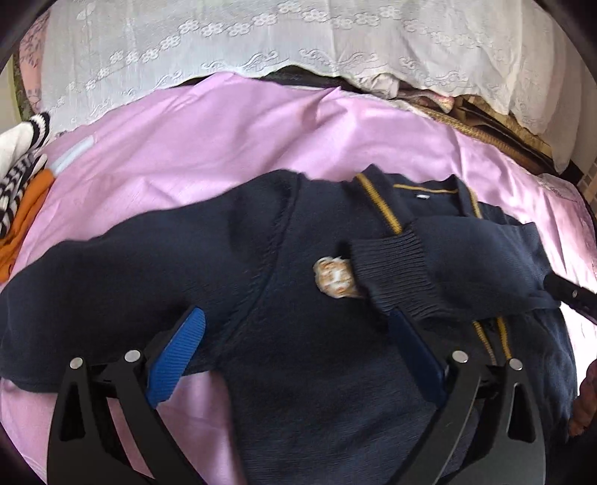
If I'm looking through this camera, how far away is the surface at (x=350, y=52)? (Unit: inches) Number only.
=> 14.3
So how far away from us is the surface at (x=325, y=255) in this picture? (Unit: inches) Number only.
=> 5.7
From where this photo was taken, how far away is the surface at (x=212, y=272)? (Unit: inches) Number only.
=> 5.0
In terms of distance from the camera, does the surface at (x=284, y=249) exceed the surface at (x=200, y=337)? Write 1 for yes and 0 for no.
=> 1
